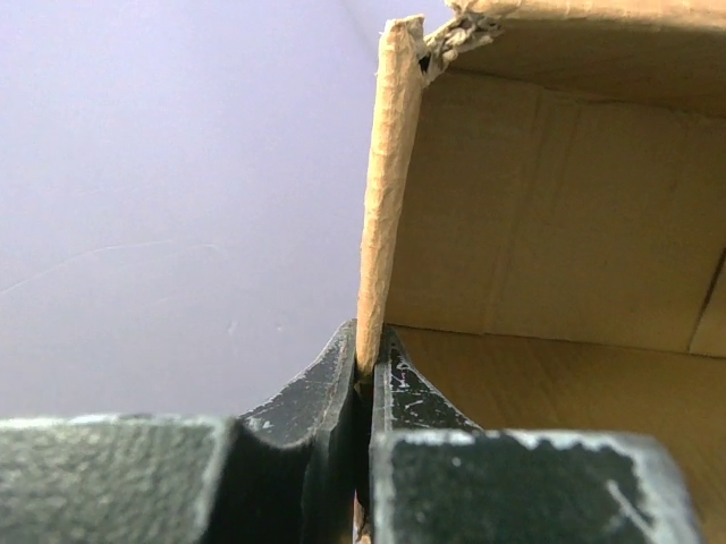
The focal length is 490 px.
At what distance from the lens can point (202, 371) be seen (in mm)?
421

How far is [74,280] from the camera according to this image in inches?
14.89

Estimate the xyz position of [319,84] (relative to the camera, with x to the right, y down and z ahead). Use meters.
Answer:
(-0.040, -0.175, 0.461)

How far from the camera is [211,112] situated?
1.372 ft

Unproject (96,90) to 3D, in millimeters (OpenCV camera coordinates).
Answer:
(-200, -138, 381)

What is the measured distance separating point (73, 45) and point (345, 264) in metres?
0.285

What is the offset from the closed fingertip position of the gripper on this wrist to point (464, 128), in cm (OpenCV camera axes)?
(4.4, -8.5, 7.7)

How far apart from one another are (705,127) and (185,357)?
1.291ft

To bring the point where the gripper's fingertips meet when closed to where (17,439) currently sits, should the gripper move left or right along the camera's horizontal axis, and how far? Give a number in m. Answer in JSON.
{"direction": "left", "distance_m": 0.027}

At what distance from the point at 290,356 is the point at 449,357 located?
0.845 feet

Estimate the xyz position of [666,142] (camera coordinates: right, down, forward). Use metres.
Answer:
(0.153, -0.066, 0.237)

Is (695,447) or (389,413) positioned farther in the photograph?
(695,447)

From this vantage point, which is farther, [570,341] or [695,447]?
[570,341]

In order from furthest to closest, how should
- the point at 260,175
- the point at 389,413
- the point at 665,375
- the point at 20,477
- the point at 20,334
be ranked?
1. the point at 260,175
2. the point at 20,334
3. the point at 665,375
4. the point at 389,413
5. the point at 20,477

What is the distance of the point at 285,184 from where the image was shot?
1.500 feet

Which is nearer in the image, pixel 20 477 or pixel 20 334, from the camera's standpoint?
pixel 20 477

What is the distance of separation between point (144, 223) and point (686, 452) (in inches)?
15.23

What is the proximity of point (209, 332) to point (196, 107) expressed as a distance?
0.188m

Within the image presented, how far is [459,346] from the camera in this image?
24.6 centimetres

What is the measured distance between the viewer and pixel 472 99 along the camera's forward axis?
0.221m

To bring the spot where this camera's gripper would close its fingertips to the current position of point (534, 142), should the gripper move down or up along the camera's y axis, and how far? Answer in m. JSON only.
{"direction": "up", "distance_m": 0.081}

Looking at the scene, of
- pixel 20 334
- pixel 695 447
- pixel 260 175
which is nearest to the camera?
pixel 695 447

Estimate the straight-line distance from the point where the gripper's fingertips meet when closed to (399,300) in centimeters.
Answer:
10.0

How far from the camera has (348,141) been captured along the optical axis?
48.4cm

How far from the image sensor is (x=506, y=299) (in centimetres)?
25.6

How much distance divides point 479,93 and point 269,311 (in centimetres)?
29.3

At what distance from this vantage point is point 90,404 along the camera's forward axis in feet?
1.267
